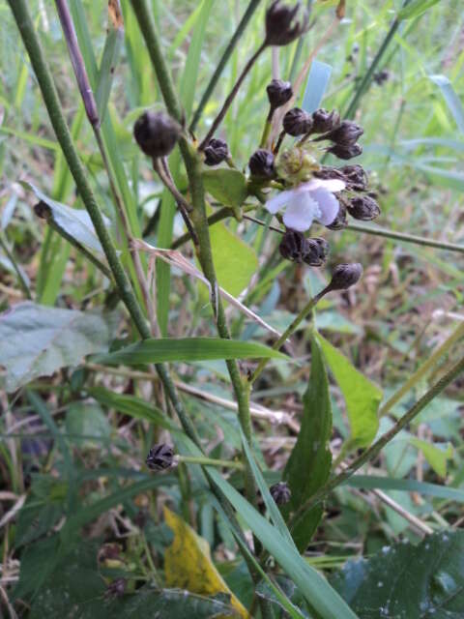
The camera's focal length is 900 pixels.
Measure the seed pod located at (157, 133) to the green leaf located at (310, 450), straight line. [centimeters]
approx 10.5 centimetres

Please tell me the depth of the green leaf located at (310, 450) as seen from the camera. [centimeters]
Roughly 23.6 centimetres from the viewpoint.

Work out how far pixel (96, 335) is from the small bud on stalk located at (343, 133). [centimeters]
I get 10.7 centimetres.

